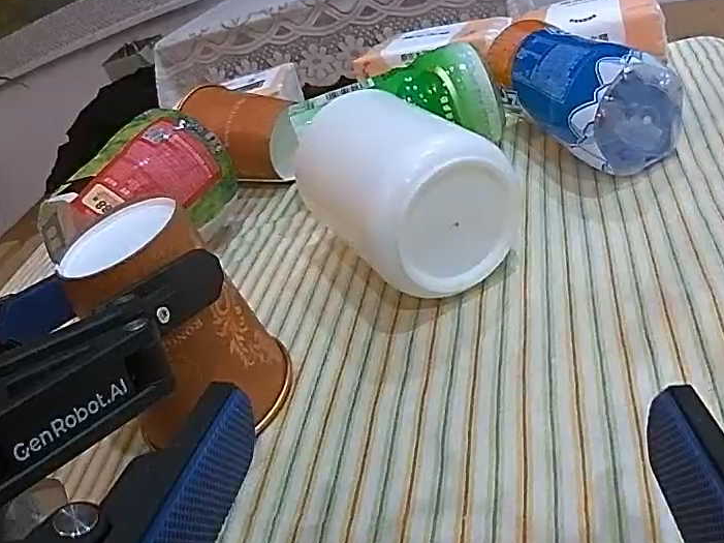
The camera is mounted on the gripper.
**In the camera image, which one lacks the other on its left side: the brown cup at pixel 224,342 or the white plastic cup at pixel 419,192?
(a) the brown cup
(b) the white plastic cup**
a

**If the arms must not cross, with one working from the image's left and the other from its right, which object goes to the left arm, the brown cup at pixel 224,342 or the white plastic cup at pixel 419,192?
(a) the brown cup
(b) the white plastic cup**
a

